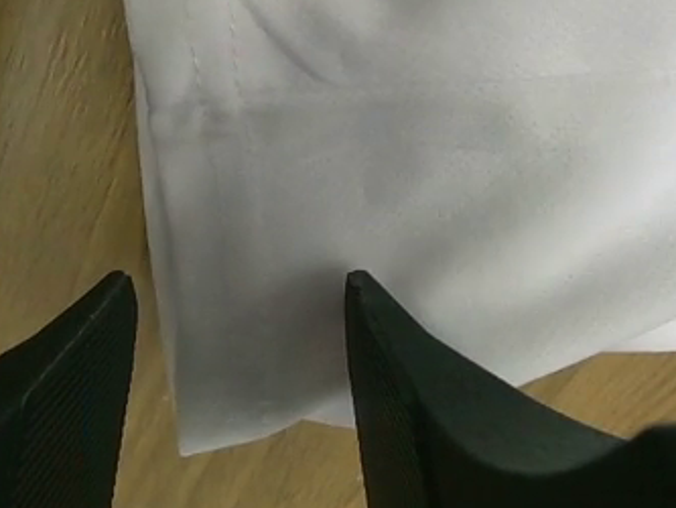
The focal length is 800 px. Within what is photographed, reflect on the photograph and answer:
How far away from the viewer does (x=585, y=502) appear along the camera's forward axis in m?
0.047

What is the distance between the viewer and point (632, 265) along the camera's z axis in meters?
0.161

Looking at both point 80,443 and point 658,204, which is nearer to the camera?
point 80,443

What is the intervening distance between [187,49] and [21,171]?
0.133 ft

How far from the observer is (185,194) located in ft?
0.482

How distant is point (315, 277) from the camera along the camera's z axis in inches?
6.22

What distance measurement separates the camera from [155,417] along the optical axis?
0.176m

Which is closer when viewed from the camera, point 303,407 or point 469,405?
point 469,405

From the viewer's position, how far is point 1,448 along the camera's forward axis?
0.075 m

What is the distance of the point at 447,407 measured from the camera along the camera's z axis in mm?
87

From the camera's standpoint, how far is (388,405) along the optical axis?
99mm

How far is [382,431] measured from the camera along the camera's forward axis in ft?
0.348

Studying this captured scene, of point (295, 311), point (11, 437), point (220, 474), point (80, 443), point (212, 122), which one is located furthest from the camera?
point (220, 474)

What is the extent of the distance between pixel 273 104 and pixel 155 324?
0.054 meters

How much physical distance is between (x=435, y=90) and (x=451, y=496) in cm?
9.0

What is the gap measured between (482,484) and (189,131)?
9.9cm

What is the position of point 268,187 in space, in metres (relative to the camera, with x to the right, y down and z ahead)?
(-0.013, -0.012, 0.149)

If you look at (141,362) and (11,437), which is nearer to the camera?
(11,437)

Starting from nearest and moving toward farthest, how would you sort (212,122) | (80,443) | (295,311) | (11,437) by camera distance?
(11,437) < (80,443) < (212,122) < (295,311)

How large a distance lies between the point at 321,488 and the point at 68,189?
0.093 meters

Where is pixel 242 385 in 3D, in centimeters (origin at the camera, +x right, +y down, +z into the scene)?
(-2.0, 2.7, 16.9)

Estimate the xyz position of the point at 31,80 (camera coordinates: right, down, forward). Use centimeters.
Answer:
(-5.5, -3.1, 13.7)

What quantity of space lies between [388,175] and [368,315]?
0.119 feet
